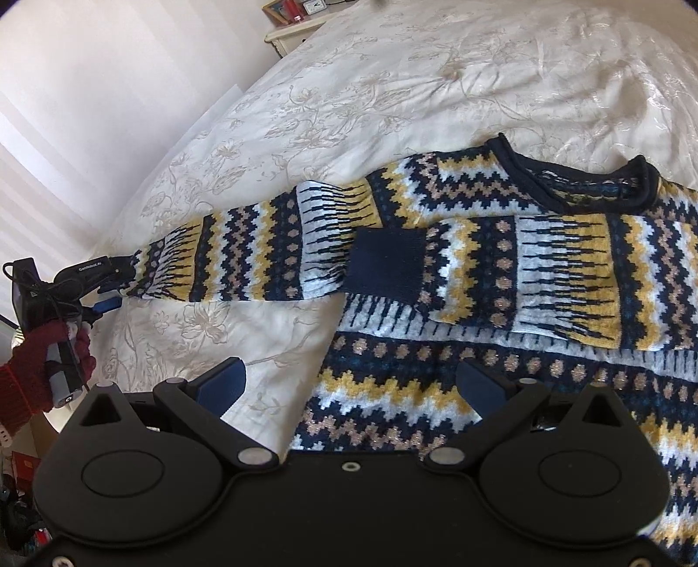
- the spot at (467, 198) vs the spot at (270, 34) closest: the spot at (467, 198)
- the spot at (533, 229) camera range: 23.8 centimeters
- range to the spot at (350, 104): 43.7 centimeters
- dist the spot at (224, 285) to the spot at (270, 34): 161.7 centimeters
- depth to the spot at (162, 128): 104.2 centimeters
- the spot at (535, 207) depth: 24.7 centimeters
